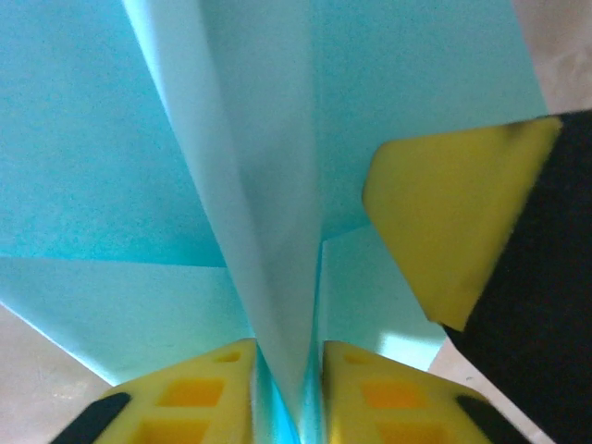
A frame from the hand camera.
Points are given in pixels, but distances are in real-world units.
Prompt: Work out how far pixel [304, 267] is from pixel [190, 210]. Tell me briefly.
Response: That's roughly 34 mm.

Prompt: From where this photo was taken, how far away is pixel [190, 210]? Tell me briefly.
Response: Its depth is about 96 mm.

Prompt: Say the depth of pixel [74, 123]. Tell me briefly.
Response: Roughly 88 mm.

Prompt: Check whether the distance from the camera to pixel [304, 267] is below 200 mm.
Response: yes

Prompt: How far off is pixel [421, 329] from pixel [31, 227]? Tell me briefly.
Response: 107 mm or so.

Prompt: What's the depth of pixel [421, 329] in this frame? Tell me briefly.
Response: 101 mm.

